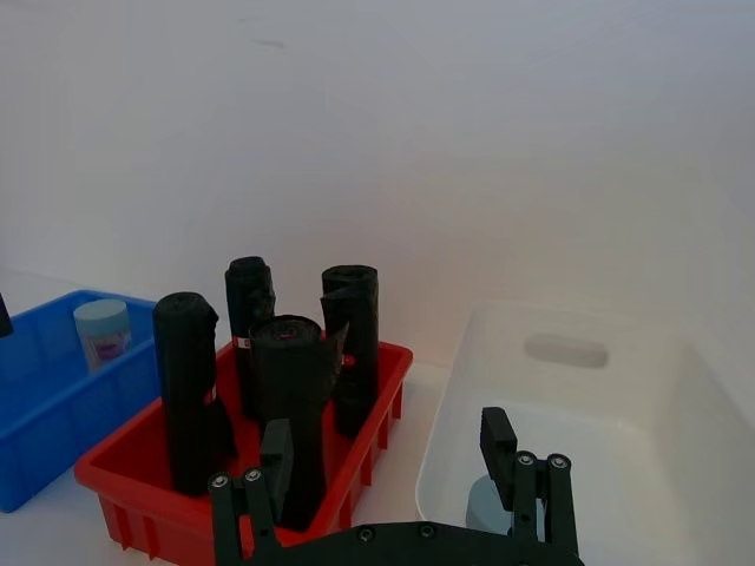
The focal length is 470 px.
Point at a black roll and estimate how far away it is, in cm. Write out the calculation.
Location: (197, 423)
Edge pixels: (162, 397), (214, 390)
Apparent size = √((214 - 162)² + (397 - 390)²) = 52 px
Real size ≈ 3.6 cm
Depth = focal length × real size / apparent size = 470 × 3.6 / 52 = 32.5 cm
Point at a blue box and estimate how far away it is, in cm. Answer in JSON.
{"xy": [59, 406], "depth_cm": 36.8}
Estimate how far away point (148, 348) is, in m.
0.449
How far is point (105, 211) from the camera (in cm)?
65.8
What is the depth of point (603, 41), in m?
0.394
